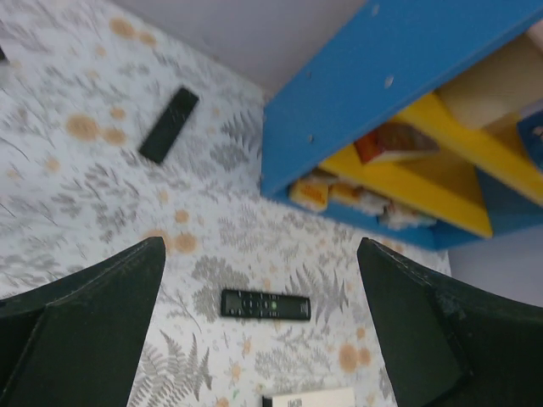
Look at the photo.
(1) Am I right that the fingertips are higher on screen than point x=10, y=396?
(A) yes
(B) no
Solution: (A) yes
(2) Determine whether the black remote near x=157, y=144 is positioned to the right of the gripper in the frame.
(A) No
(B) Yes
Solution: (A) No
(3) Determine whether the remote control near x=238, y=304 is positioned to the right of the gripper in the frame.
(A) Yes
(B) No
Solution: (B) No
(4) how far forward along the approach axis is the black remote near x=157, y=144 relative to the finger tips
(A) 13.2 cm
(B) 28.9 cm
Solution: (B) 28.9 cm
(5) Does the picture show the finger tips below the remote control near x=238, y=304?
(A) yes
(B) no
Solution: (B) no
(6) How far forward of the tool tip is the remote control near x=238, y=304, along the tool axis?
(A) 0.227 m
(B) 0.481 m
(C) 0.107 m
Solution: (C) 0.107 m
